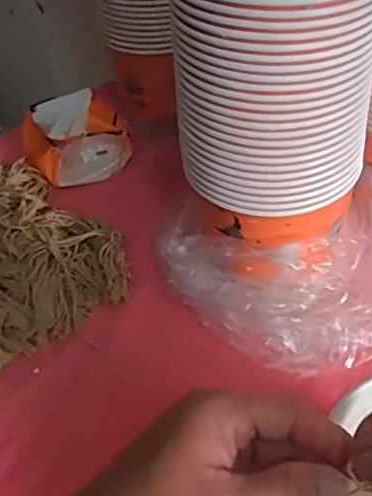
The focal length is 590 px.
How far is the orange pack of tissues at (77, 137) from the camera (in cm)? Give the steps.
Opposite edges: (25, 156), (126, 127)
Physical size ≈ 13.8 cm
Size in pixels = √((126 − 25)² + (156 − 127)²) = 105 px
Distance from the camera = focal length × physical size / size in pixels = 590 × 13.8 / 105 = 77.5 cm
